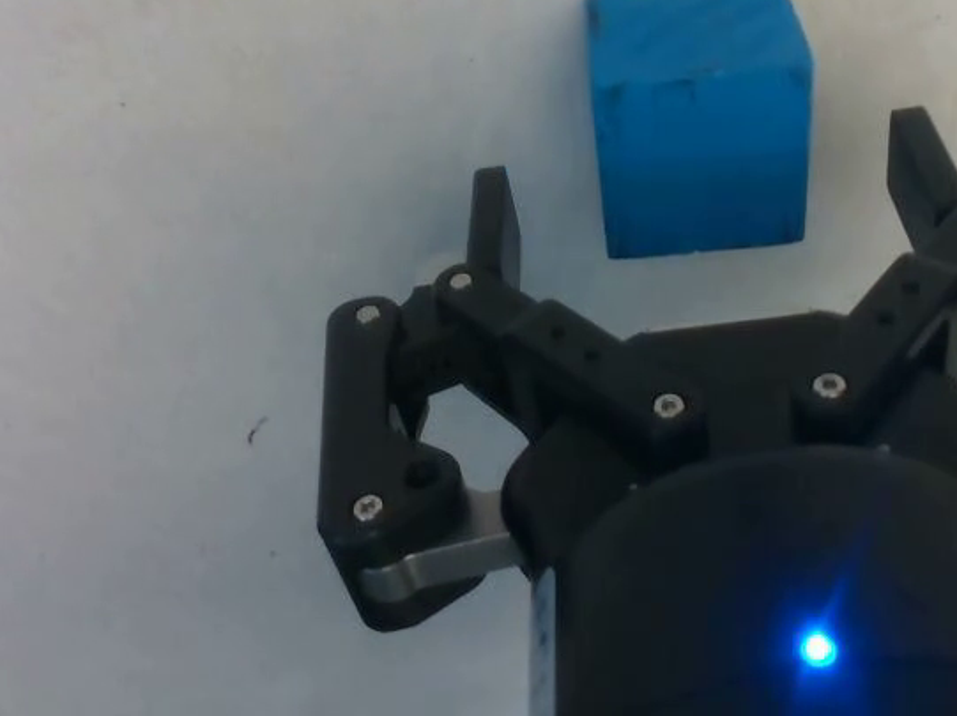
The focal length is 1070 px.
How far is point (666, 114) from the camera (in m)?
0.237
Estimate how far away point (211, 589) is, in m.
0.434
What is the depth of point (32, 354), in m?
0.352
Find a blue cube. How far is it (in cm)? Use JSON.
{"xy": [699, 110], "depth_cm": 23.6}
